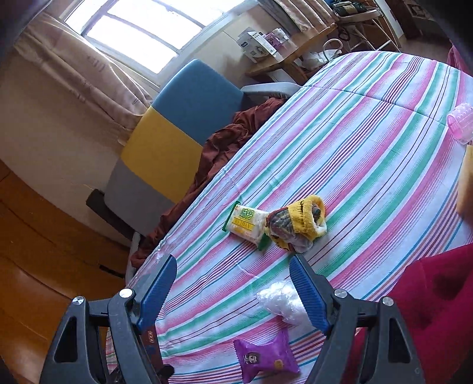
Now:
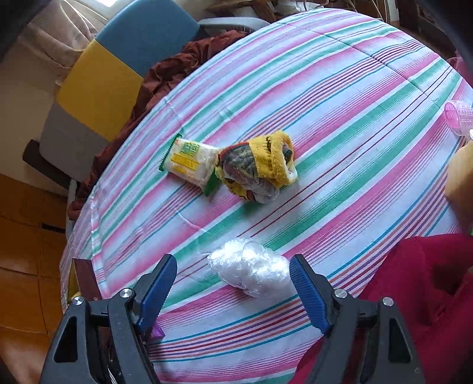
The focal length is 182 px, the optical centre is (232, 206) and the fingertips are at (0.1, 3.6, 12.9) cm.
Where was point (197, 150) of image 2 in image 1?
[253, 215]
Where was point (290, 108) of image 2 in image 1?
[321, 172]
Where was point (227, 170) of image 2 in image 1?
[272, 229]
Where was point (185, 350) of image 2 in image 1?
[227, 376]
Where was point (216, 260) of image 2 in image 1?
[263, 295]
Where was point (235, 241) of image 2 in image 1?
[279, 282]
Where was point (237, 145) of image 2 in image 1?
[279, 210]
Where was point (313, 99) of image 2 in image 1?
[339, 161]
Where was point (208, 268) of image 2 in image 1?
[258, 305]
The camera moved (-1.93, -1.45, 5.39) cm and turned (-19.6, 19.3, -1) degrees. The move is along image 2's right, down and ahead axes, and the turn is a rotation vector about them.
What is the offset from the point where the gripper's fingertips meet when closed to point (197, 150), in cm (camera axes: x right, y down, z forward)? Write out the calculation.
Match in image 1: (253, 215)
Lens distortion: small
Corrected for the turn = (253, 215) rotated by (19.6, -19.3, 1) degrees = (190, 150)
Parallax in x = 190 - 197 = -7 px, too small to triangulate
Estimated depth ≈ 21.2 cm
Right of the camera ≈ -4.2 cm
Down from the camera ≈ -6.8 cm
From the fingertips = (right, down, depth) - fingertips = (-4.2, -6.8, 21.2) - (0.1, 3.6, 12.9) = (-4.3, -10.4, 8.3) cm
If I closed now, would that point be between the fingertips? no
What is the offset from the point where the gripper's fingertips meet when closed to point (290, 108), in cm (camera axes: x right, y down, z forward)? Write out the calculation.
Match in image 1: (321, 172)
Lens distortion: too large to triangulate
Estimated depth ≈ 18.8 cm
Right of the camera ≈ 7.0 cm
Down from the camera ≈ -11.8 cm
From the fingertips = (right, down, depth) - fingertips = (7.0, -11.8, 18.8) - (0.1, 3.6, 12.9) = (6.9, -15.4, 5.9) cm
If I closed now, would that point be between the fingertips? no
